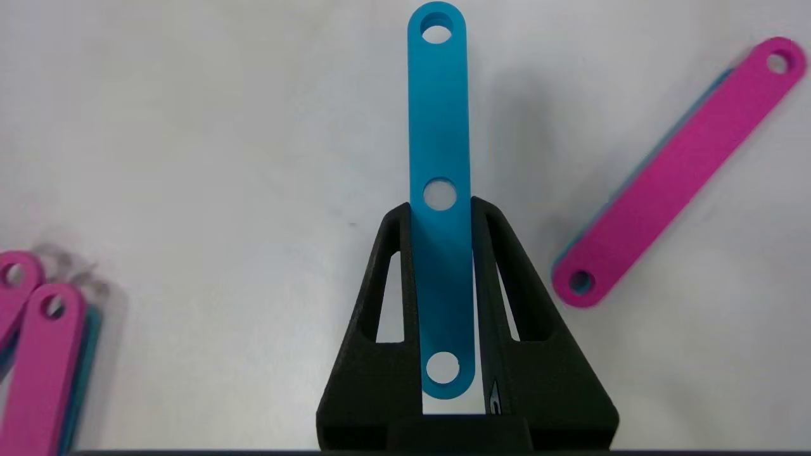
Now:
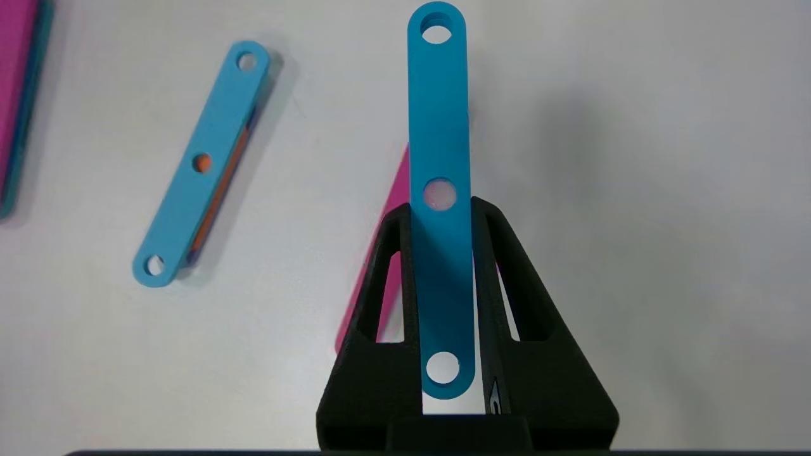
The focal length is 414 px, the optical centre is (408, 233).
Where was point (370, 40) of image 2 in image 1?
hidden
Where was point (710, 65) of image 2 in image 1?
out of view
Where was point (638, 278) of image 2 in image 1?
out of view
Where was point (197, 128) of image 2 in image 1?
out of view
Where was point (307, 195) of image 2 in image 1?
out of view
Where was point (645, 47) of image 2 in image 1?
out of view
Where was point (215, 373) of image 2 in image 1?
out of view
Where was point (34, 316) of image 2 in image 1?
out of view
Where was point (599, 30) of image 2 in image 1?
[790, 391]
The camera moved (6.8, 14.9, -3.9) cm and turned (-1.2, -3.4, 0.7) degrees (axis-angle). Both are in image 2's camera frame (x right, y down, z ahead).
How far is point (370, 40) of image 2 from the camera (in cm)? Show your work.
Same point in image 1: hidden, so can't triangulate
Depth by eye ≈ 19.5 cm
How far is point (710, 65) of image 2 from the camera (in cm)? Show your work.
Same point in image 1: out of view, so can't triangulate
Depth by eye ≈ 18.3 cm
